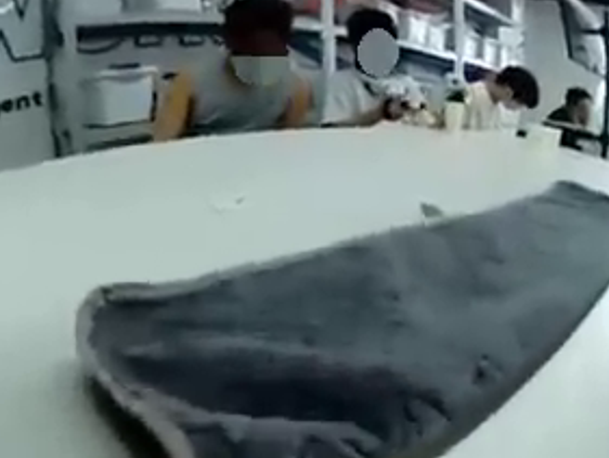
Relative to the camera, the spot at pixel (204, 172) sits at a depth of 68.8 cm.
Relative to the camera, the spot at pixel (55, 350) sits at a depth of 22.1 cm.
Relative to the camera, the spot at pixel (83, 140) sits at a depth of 214.6 cm.
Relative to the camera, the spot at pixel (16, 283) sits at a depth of 30.7 cm.
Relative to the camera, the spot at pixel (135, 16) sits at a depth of 191.6 cm.
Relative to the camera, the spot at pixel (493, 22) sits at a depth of 445.0 cm.
